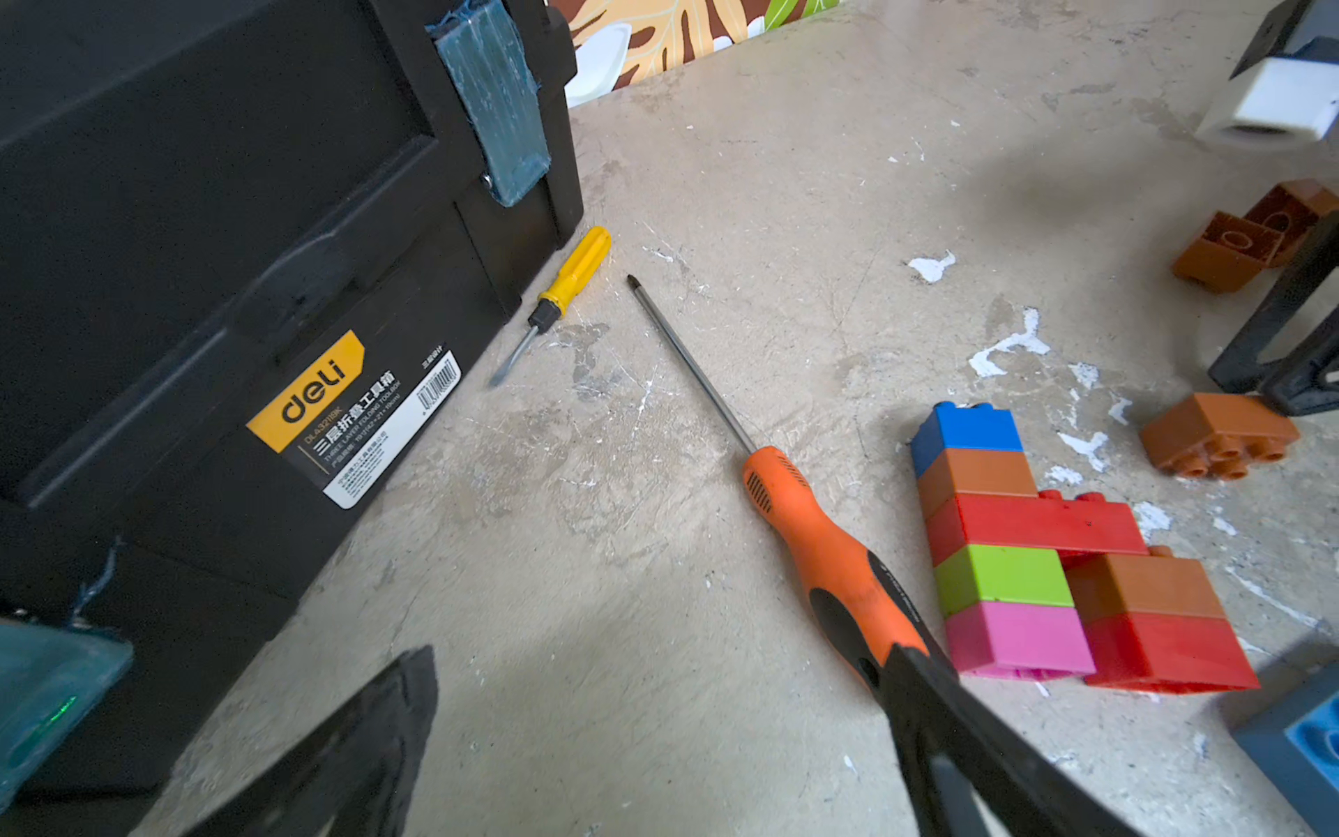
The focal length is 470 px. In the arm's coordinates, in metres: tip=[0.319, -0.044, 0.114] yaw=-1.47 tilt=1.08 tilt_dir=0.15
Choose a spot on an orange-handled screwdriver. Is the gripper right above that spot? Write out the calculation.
Orange-handled screwdriver: at (819, 549)
Going straight down, the gripper lands at: (689, 716)
Gap right in the picture ≈ 0.054 m
Gap up in the picture ≈ 0.051 m
Picture right, in the arm's axes = (cos(yaw), sin(yaw)) = (cos(-1.47), sin(-1.47)) = (0.101, -0.995)
Picture up, in the arm's axes = (-sin(yaw), cos(yaw)) = (0.995, 0.101)
Move = gap right × picture right + gap up × picture up = 0.054 × (0.101, -0.995) + 0.051 × (0.995, 0.101) = (0.056, -0.049) m
Target = tip + move = (0.319, -0.044) + (0.056, -0.049) = (0.375, -0.093) m
Distance to move = √(0.056² + (-0.049)²) = 0.074 m
Lined up (within 0.02 m)? 0.074 ≥ 0.02, so no
